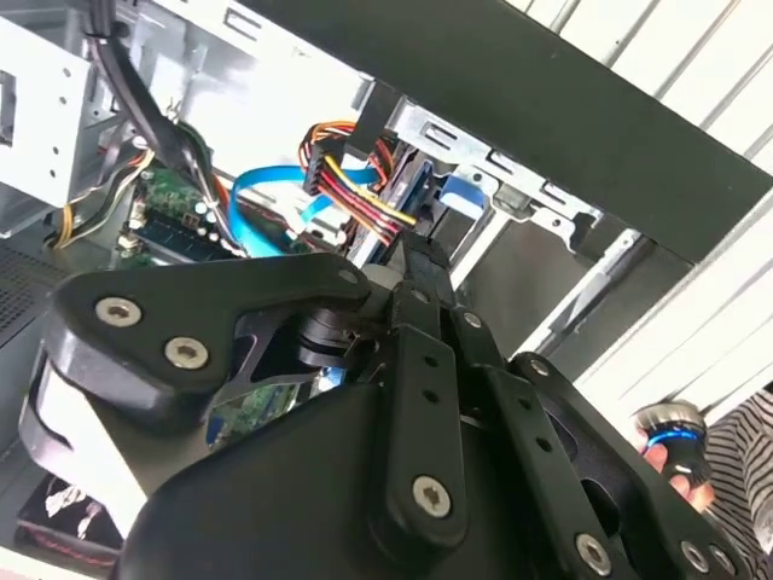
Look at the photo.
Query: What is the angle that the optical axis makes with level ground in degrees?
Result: 56
